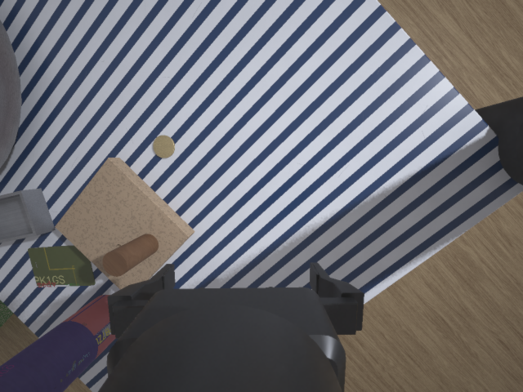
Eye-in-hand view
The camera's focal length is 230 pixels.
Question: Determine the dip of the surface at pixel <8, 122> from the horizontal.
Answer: approx. 15°

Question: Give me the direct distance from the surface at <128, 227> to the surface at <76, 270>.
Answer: approx. 11.2 cm

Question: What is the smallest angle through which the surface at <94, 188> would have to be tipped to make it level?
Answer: approx. 0°

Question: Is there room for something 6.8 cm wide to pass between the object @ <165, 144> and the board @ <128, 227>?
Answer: no

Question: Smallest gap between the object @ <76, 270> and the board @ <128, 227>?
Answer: approx. 0.5 cm

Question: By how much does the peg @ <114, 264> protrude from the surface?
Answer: approx. 4.9 cm

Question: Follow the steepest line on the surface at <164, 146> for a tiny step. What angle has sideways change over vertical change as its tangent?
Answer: approx. 90°

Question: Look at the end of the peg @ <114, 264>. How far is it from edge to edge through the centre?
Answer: approx. 2.4 cm

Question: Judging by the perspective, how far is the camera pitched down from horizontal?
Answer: approx. 79°

